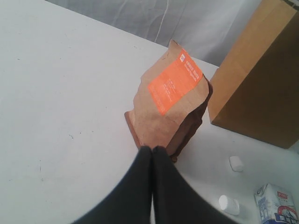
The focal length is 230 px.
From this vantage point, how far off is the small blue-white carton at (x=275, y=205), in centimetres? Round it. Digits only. 37
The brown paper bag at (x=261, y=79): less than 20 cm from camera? no
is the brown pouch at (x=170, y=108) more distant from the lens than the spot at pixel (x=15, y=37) no
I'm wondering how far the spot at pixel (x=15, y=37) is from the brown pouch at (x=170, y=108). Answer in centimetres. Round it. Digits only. 39
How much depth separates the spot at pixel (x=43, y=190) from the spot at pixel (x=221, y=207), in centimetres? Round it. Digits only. 8
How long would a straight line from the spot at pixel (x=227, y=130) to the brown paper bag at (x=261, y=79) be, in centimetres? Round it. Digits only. 17
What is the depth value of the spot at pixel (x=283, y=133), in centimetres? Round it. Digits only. 52
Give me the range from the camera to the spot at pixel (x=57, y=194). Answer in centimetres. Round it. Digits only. 30
